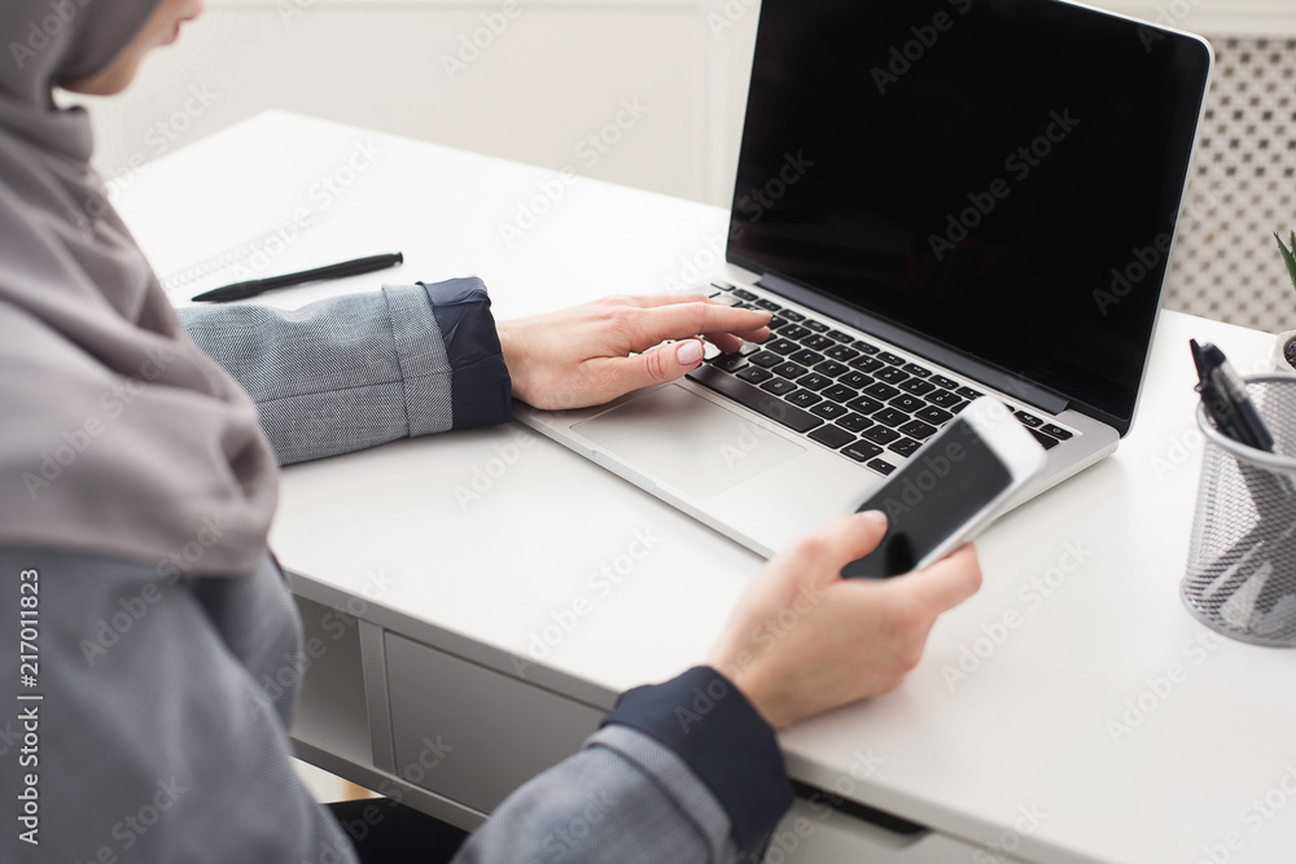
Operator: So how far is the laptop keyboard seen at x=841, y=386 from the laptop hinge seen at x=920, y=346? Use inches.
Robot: ~2.8 inches
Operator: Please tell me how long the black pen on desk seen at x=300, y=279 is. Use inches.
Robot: Looks like 5.9 inches.
